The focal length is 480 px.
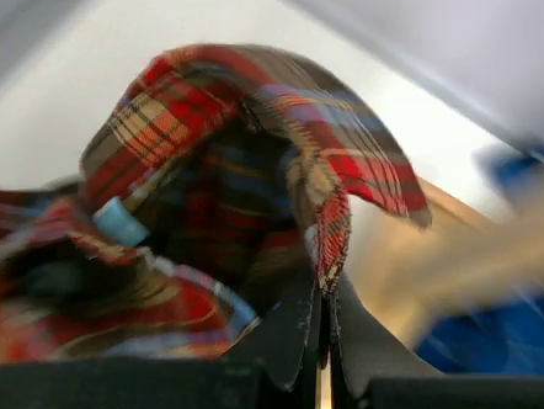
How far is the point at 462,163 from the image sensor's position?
548 millimetres

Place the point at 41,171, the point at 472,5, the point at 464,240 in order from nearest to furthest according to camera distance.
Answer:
1. the point at 464,240
2. the point at 41,171
3. the point at 472,5

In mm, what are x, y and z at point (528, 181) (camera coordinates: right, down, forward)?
(295, -27, 527)

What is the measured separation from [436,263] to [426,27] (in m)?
0.34

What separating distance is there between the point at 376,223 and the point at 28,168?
0.30m

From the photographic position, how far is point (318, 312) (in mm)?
105

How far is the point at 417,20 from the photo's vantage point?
52.4 cm

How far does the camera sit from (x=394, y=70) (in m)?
0.58

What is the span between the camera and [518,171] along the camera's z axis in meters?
0.53

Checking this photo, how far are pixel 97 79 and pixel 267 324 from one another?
1.403ft

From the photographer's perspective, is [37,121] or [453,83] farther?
[453,83]

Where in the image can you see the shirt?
[243, 134]

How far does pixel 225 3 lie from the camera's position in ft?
1.78

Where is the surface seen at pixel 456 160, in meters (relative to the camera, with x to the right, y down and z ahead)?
(0.216, -0.051, 0.547)

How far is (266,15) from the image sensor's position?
55.2 centimetres

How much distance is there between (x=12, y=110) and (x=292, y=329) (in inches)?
16.74

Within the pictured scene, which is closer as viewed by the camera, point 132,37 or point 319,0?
point 132,37

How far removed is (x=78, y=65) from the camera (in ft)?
1.54
